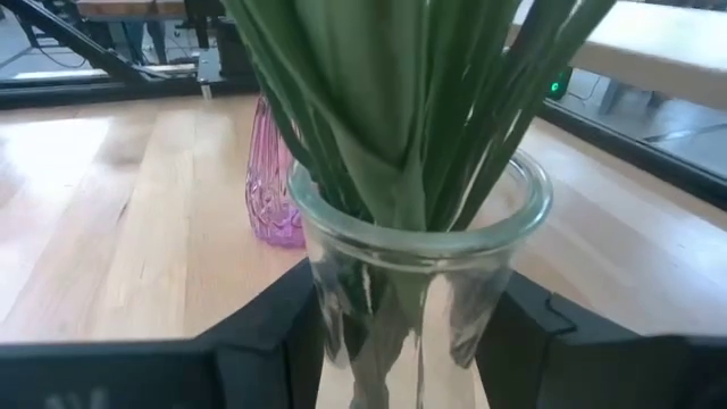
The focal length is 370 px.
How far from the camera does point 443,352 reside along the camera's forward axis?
0.073m

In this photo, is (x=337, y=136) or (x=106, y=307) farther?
(x=106, y=307)

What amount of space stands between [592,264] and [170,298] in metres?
0.276

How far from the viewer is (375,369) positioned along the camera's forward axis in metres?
0.076

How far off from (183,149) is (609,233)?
39.5cm

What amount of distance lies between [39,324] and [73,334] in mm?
23

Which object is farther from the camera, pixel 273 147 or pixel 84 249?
pixel 84 249

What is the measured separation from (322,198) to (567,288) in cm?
22.6

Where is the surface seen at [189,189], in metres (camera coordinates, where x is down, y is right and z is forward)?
(-0.013, -0.154, 0.319)

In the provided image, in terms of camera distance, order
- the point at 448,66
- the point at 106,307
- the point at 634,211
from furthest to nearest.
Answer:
the point at 634,211, the point at 106,307, the point at 448,66

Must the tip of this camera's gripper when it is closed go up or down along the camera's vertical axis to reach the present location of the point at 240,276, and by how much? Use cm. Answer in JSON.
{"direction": "down", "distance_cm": 2.8}

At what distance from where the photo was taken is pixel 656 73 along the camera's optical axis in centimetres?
13.7

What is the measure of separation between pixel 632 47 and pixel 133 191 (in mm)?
352

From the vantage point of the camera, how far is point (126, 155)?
14.45 inches

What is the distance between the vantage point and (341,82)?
5.2cm

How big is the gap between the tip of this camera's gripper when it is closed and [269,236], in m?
0.168

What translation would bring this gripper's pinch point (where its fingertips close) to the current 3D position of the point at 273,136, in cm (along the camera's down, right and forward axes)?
(-5.9, -6.7, 11.5)

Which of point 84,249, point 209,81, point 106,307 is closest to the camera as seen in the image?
point 106,307

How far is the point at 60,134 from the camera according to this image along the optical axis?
0.403 m

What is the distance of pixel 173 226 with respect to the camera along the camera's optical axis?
27.7 centimetres

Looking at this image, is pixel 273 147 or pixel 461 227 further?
pixel 273 147

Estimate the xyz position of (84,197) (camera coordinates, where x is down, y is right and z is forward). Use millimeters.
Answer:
(-6, -235, 306)

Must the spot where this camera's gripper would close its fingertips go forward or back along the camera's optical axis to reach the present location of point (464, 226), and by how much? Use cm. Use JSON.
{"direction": "back", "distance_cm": 3.9}

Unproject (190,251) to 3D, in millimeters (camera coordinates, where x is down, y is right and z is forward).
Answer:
(33, -122, 255)

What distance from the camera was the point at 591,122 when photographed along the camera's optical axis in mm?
432

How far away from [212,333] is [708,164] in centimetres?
45.5

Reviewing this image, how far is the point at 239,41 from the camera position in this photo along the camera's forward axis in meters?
0.508
